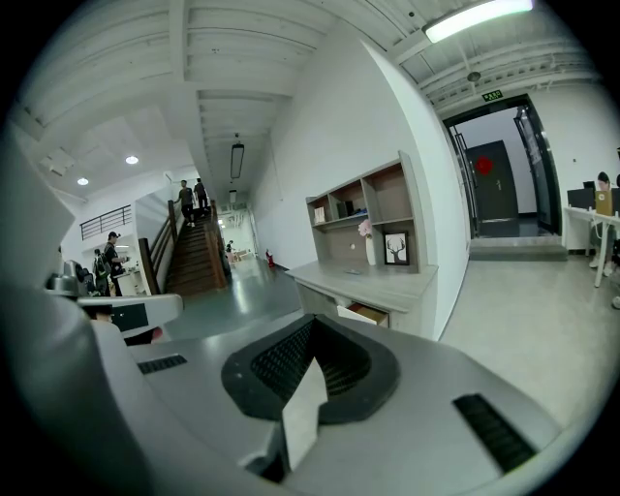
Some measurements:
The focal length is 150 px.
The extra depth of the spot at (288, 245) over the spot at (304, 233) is 2 ft.
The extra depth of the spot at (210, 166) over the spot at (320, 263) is 4 ft.
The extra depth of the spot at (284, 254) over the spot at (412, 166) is 7 ft.
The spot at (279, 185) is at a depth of 7 ft.
